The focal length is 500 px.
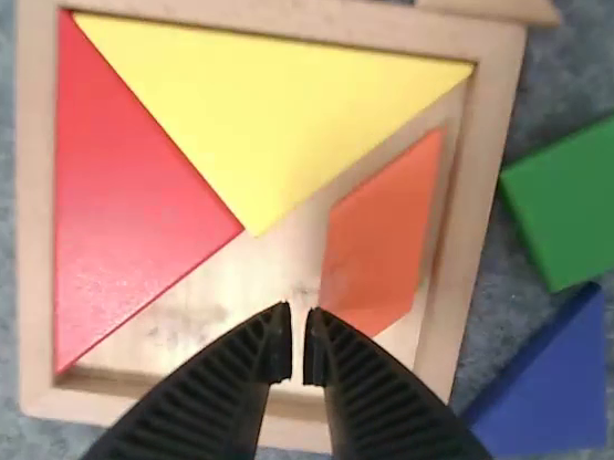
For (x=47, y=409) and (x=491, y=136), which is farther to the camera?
(x=47, y=409)

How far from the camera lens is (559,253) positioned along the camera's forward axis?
0.426 ft

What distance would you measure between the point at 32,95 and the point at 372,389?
0.113 metres

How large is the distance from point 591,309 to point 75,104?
14.6cm

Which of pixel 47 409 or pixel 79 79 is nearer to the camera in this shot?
pixel 79 79

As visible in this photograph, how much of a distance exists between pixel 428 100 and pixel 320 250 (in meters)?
0.050

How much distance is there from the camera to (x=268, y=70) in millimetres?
130

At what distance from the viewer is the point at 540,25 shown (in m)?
0.126

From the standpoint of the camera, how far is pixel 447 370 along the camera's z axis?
145 mm

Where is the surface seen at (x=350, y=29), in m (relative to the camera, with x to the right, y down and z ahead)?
(0.011, -0.051, 0.128)

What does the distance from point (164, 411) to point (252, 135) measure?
2.87 inches

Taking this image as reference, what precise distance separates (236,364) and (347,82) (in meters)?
0.075

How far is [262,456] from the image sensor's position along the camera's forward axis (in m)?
0.158

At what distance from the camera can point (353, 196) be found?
13.1 cm

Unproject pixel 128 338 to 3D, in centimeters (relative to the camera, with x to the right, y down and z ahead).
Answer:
(-5.2, 3.2, 14.9)

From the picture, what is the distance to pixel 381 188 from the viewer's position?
129 mm

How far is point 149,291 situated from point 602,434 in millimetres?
134

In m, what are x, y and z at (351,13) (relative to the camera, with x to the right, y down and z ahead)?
(0.011, -0.054, 0.127)

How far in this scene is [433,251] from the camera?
14.1cm

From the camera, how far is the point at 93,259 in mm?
142
